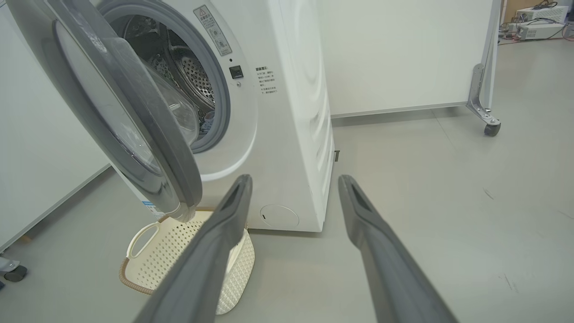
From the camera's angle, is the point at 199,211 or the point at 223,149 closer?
the point at 223,149

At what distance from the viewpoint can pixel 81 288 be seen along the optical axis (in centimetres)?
65.9

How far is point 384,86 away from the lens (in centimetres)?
93.1

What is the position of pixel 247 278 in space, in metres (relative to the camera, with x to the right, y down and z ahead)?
(-0.094, 0.253, 0.546)

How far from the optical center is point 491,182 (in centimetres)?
63.9

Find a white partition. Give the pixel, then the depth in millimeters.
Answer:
(403,54), 841 millimeters

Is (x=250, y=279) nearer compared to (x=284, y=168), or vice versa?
(x=284, y=168)

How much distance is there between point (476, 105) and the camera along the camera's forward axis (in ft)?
2.882

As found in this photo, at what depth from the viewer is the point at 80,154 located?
108.4 centimetres

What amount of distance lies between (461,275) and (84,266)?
1.119 m

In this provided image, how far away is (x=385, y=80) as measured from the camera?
0.915 m

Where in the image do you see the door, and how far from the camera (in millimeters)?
[112, 116], 521 millimeters

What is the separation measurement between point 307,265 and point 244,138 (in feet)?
1.171

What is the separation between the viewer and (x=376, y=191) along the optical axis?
722 millimetres

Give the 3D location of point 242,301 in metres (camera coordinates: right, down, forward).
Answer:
(-0.104, 0.302, 0.528)

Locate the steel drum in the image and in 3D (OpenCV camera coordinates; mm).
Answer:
(192, 76), at (-279, -303, 659)

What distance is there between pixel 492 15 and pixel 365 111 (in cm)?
52.8

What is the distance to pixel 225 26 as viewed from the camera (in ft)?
1.167

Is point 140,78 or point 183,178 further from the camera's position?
point 183,178

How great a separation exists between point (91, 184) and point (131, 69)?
54.35 inches
